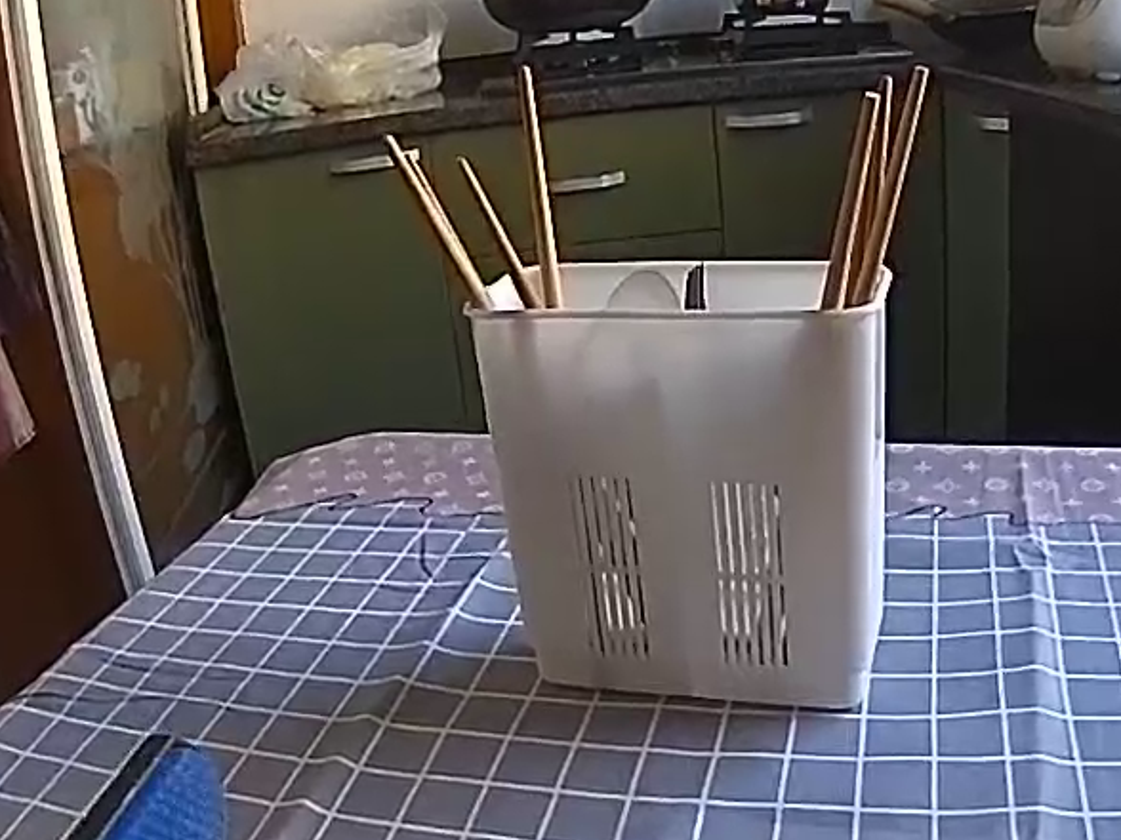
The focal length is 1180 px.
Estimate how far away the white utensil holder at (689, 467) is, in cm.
42.4
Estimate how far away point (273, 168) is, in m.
1.818
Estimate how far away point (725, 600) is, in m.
0.423
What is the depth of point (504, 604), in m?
0.526
